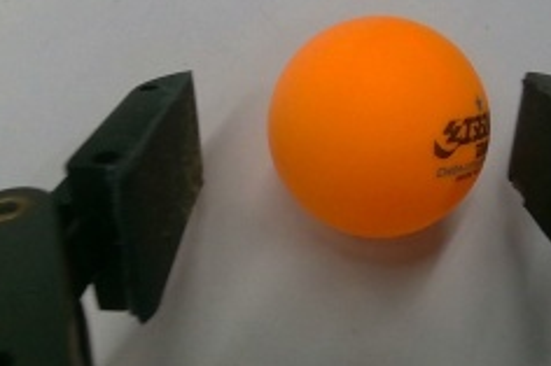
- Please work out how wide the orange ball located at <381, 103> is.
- I'd put it at 0.035 metres.
